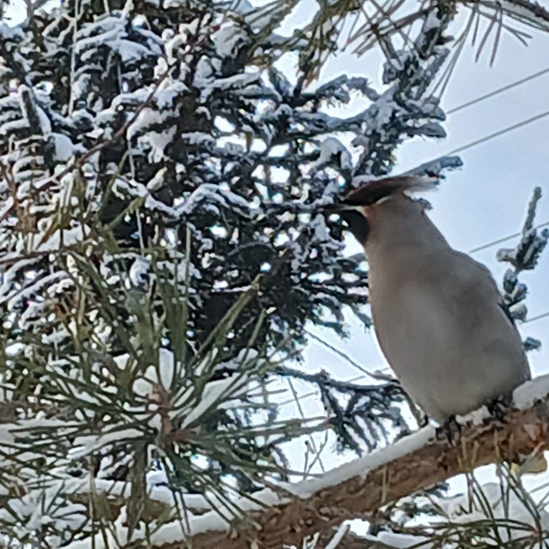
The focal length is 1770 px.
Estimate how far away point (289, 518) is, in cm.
69.7
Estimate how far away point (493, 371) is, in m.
0.92
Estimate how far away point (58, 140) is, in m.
1.31
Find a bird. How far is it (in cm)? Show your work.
Position in the image: (432, 304)
Endpoints: (368, 182), (530, 470)
Size in the image = √((530 - 368)² + (470 - 182)²) = 330 px
Physical size ≈ 17.5 cm
Distance from the camera = focal length · physical size / size in the image = 1770 · 17.5 / 330 = 93.9 cm
